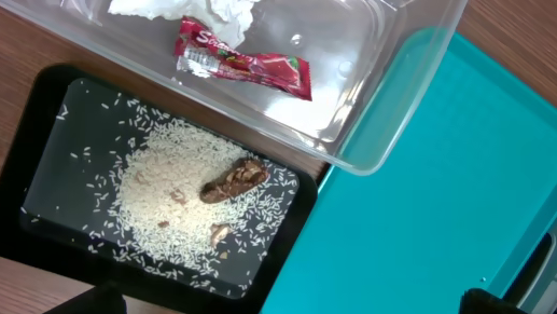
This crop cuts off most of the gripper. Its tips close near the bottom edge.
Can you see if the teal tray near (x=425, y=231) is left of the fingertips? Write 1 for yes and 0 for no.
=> 0
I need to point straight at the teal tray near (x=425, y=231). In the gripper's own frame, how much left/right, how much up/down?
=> right by 6.5 inches / down by 7.0 inches
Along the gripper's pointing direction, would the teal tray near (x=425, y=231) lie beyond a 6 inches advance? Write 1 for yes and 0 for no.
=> 1
